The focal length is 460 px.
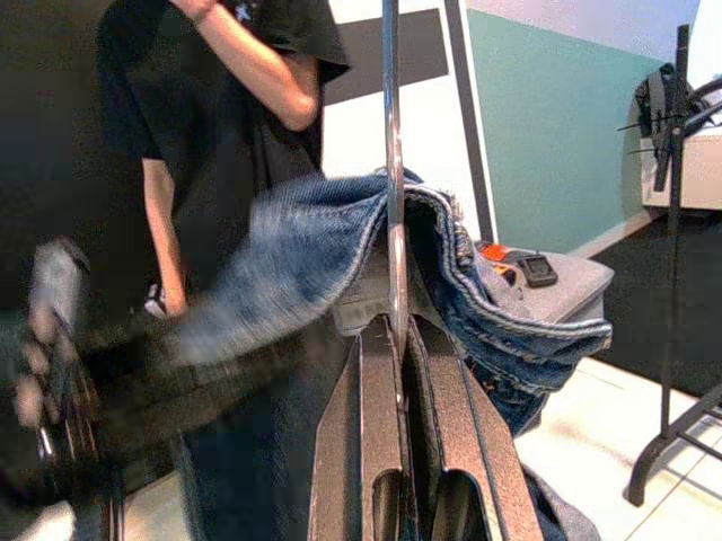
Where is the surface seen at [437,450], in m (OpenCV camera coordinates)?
(0.012, 0.028, 0.069)

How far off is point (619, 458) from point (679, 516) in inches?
6.01

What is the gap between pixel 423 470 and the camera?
0.071 m

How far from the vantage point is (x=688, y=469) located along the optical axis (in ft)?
3.264

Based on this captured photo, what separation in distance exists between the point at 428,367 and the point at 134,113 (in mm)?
913

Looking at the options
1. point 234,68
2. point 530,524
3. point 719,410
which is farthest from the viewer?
point 719,410

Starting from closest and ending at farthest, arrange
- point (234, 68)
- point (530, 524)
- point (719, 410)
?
point (530, 524), point (234, 68), point (719, 410)

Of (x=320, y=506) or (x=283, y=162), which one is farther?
(x=283, y=162)

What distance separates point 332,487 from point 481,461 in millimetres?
22

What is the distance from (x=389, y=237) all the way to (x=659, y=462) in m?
1.219

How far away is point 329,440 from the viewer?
0.235ft

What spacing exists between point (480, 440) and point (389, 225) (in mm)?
56

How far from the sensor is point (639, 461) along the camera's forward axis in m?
0.956

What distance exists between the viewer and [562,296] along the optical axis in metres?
1.175

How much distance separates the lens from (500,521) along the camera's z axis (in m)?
0.064

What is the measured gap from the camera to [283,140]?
0.801 meters

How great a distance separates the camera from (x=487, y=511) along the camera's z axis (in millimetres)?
62

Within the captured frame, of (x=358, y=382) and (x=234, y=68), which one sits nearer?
(x=358, y=382)

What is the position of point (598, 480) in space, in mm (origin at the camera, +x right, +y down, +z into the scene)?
(541, 487, 1024)

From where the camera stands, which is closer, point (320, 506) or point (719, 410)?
point (320, 506)

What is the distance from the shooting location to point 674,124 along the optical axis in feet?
2.547

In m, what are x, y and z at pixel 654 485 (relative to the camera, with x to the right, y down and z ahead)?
(0.640, 0.476, 0.983)

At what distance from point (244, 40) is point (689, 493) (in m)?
1.215
